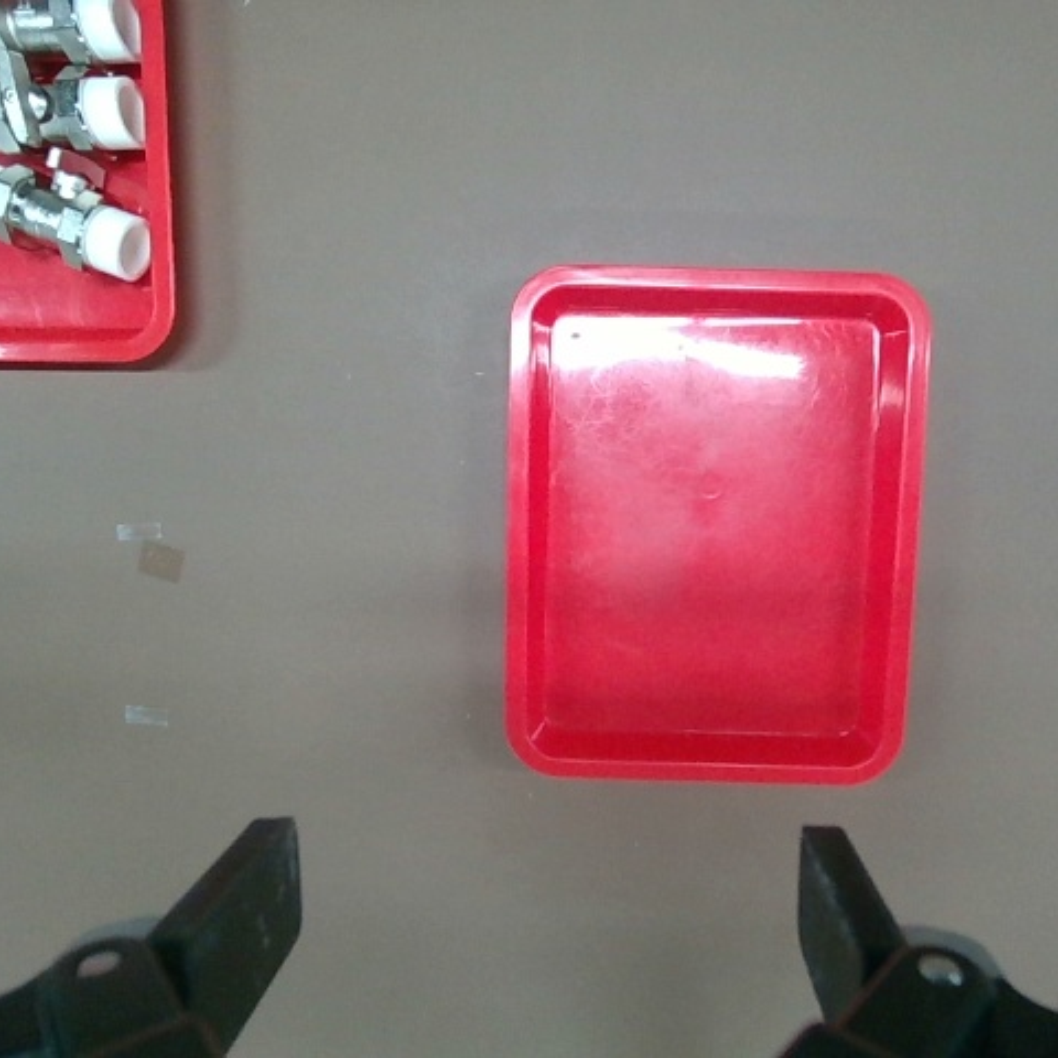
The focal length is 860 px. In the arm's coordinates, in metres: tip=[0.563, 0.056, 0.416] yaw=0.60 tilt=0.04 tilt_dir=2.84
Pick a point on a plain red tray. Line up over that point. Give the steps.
Plain red tray: pixel (719, 424)
Going straight down, the gripper lands at: (608, 569)
Gap right in the picture: about 0.075 m
Gap up in the picture: about 0.096 m
Picture right, in the arm's axes = (cos(yaw), sin(yaw)) = (cos(0.60), sin(0.60)) = (0.825, 0.565)
Picture up, in the arm's axes = (-sin(yaw), cos(yaw)) = (-0.565, 0.825)
Move = gap right * picture right + gap up * picture up = 0.075 * (0.825, 0.565) + 0.096 * (-0.565, 0.825) = (0.008, 0.122) m
Target = tip + move = (0.563, 0.056) + (0.008, 0.122) = (0.571, 0.178) m
Distance to move = sqrt(0.008^2 + 0.122^2) = 0.122 m
Lined up to begin with (within 0.02 m)? 0.122 >= 0.02, so no
